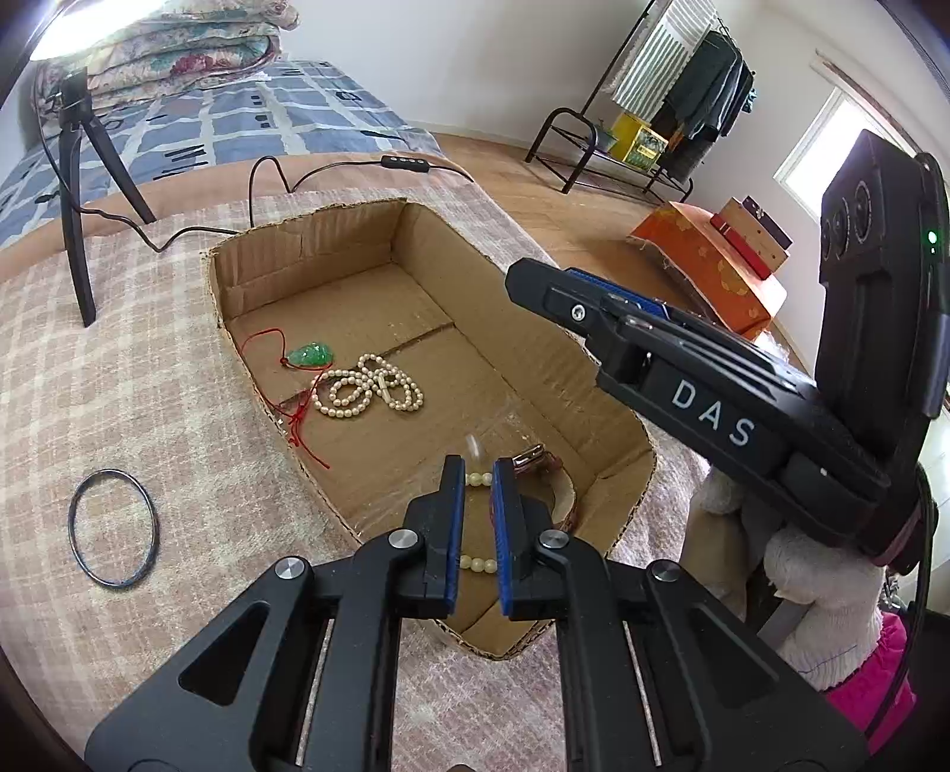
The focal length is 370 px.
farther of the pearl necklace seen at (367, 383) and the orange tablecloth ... The orange tablecloth
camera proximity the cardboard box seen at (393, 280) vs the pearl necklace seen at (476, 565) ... The pearl necklace
